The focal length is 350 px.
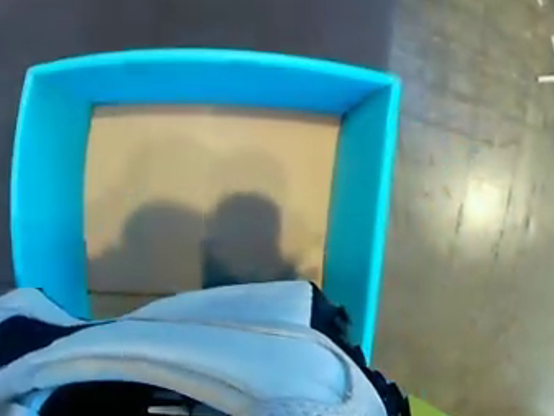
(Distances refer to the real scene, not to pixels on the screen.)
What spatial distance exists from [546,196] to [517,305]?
0.573 metres

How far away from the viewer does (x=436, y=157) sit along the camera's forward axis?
1228 mm

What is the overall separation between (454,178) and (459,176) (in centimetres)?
2.6

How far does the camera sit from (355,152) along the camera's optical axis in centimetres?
30.8

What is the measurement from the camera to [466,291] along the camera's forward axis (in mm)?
1298

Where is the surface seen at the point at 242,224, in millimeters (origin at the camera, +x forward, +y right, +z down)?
(374, -37, 17)

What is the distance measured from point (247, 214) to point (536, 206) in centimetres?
153.6

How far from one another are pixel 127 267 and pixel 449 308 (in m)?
1.345

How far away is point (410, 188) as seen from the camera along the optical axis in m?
1.230

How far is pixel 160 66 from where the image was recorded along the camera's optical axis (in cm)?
23.8

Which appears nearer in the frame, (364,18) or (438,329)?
(364,18)

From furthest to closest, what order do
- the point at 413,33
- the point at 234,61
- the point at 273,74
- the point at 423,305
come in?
the point at 423,305 → the point at 413,33 → the point at 273,74 → the point at 234,61

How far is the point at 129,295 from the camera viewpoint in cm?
36.9

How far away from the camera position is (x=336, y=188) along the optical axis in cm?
36.1

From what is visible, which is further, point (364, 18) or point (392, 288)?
point (392, 288)

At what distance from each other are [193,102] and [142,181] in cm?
9.7

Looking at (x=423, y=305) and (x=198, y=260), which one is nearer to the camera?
(x=198, y=260)

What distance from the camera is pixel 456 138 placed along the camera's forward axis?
1226mm

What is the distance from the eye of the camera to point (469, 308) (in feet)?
4.293

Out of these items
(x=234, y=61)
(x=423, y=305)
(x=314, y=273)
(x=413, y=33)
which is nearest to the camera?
(x=234, y=61)

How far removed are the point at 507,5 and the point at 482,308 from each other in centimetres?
148.6

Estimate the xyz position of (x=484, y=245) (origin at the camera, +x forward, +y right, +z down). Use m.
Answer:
(1.285, 0.877, 0.143)

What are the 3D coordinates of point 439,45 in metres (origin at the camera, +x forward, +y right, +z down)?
(1.183, 0.589, -0.689)
